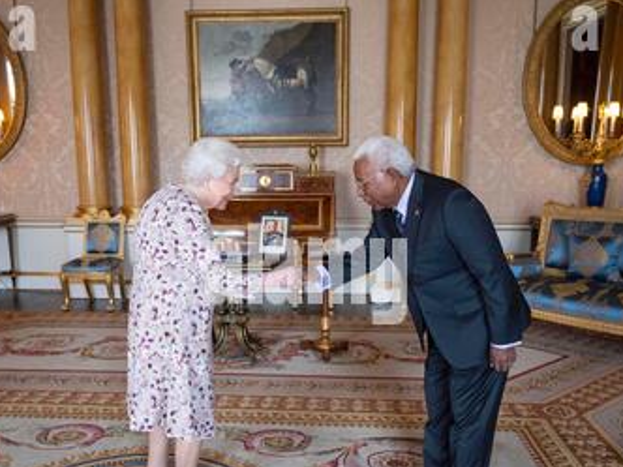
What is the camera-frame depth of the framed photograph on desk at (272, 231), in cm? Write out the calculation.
Edges: (274, 212), (274, 254)
True span parallel to the image plane ≈ 33.0 cm
Span in pixels = 254 - 212 = 42 px
Focal length ≈ 630 px
Depth = focal length · true span / span in pixels = 630 · 33.0 / 42 = 495.0 cm
